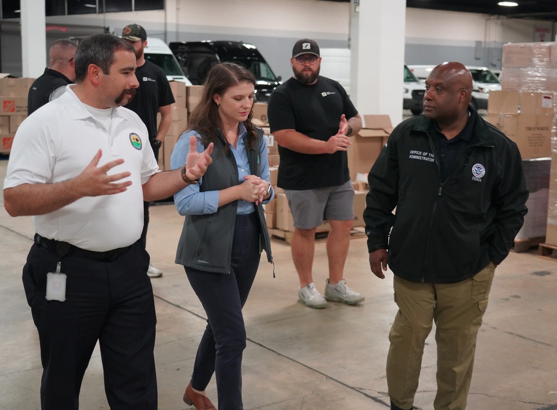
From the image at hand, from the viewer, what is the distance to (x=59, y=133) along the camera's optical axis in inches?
84.4

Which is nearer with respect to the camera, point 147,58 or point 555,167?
point 555,167

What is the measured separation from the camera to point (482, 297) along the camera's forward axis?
2.71m

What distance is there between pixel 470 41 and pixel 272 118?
27.5 meters

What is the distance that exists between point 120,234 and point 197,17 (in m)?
20.7

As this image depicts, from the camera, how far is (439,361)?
2793mm

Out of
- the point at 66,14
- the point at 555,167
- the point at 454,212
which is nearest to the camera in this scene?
the point at 454,212

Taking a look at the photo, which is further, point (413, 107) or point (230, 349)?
point (413, 107)

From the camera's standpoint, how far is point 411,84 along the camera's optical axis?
21.5 m

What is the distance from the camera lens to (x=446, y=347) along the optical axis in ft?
9.03

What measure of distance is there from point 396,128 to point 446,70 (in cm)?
32

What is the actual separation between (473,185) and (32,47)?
13.1 m

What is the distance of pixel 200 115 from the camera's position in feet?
9.35

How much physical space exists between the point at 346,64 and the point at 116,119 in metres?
16.3

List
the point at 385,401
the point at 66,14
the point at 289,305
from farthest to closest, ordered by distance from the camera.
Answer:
1. the point at 66,14
2. the point at 289,305
3. the point at 385,401

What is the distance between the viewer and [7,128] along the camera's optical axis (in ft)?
40.0

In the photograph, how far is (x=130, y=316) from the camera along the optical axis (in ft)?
7.75

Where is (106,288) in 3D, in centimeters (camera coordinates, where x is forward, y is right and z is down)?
(227, -58, 28)

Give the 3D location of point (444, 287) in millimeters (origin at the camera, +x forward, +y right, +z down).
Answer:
(2691, 665, 331)

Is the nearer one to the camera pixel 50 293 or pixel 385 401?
pixel 50 293

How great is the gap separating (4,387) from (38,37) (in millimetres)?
12001

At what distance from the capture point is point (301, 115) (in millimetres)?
4469

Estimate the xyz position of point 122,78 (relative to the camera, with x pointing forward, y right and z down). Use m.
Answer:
(2.23, -0.52, -0.42)
